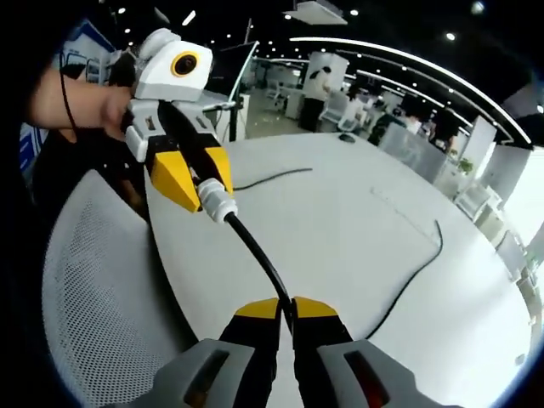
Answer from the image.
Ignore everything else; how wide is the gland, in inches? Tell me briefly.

Something like 0.8 inches.

